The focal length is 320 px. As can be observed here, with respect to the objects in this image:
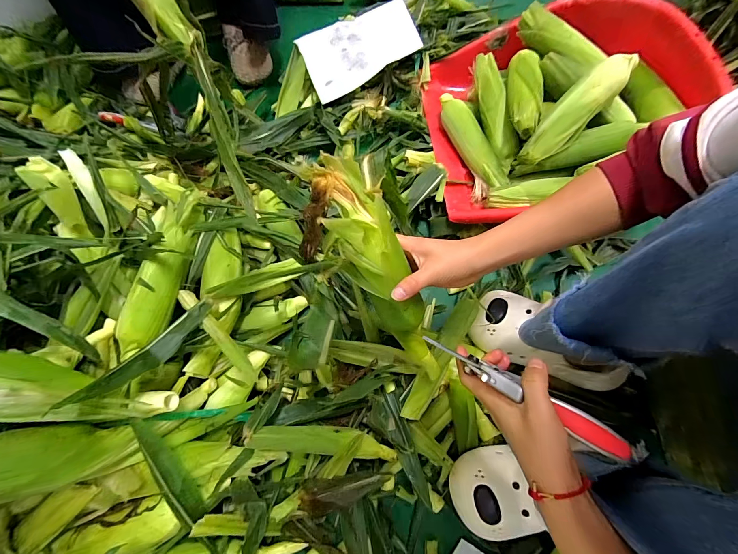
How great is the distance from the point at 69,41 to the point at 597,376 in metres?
1.231

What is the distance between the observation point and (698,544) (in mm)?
221

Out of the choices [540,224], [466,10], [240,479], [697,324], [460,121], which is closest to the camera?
[697,324]

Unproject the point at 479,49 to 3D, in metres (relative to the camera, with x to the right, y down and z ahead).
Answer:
(0.242, -0.498, 0.700)

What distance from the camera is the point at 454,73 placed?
2.340 feet

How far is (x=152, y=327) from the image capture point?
0.447 metres

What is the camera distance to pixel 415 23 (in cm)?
71.5

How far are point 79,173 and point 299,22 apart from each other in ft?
2.549

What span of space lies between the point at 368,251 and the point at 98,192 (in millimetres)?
512

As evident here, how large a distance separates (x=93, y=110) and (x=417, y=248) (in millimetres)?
827

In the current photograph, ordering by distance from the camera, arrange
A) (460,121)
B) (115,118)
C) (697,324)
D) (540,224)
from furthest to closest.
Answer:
(115,118) > (460,121) > (540,224) > (697,324)

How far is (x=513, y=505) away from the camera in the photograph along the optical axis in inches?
17.11

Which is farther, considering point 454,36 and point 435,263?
point 454,36

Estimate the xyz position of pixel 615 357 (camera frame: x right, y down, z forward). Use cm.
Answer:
(28.7, 9.3, 37.3)

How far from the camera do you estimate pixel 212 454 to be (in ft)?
1.326

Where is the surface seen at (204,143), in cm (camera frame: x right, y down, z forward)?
(-35.8, -29.1, 69.8)

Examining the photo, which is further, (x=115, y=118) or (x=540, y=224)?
(x=115, y=118)

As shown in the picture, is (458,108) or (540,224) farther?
(458,108)

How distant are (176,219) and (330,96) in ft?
1.494

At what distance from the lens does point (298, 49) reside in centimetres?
70.2

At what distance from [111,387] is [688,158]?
1.953 ft

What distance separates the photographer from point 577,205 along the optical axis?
34.5 cm

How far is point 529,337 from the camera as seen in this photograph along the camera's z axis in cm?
42.7
